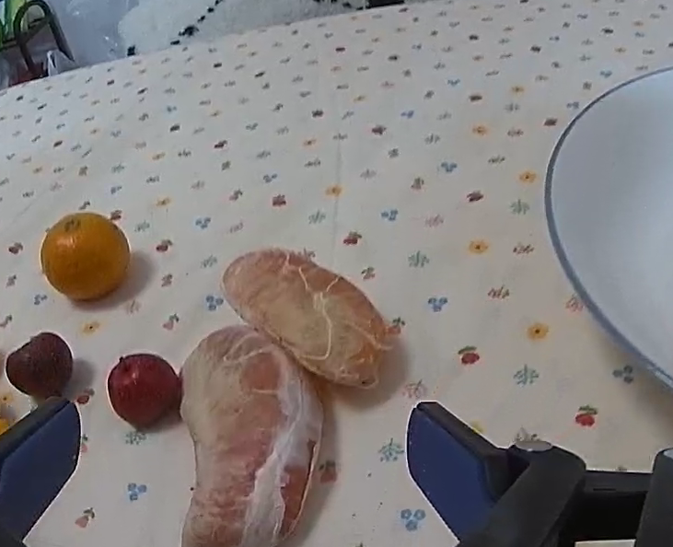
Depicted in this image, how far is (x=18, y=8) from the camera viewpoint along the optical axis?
168.9cm

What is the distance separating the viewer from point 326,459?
0.21m

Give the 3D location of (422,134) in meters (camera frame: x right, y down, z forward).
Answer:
(0.044, -0.069, 0.339)

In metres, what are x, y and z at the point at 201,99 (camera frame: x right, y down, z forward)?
(-0.085, -0.111, 0.423)

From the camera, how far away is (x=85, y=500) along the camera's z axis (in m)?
0.21

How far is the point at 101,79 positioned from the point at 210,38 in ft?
0.89

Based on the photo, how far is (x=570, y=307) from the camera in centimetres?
23.7

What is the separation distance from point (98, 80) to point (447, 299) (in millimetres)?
368

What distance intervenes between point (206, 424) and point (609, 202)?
0.16 meters

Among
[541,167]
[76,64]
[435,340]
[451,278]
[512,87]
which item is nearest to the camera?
[435,340]

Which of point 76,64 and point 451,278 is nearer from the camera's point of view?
point 451,278

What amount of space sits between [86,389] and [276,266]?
87mm

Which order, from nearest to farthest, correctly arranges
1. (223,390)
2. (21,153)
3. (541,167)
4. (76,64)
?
(223,390), (541,167), (21,153), (76,64)

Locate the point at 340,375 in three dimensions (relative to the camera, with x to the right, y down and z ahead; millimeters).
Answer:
(1, 31, 210)

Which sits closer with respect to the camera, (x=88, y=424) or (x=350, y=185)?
(x=88, y=424)

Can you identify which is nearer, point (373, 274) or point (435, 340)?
point (435, 340)

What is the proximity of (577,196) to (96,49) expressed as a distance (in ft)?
6.37

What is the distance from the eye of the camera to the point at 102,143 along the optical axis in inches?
15.56

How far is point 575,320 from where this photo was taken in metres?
0.23

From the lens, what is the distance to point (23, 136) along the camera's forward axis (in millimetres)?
443

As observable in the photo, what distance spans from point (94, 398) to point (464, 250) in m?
0.15

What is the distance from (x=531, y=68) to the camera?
1.228ft

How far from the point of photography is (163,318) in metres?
0.27
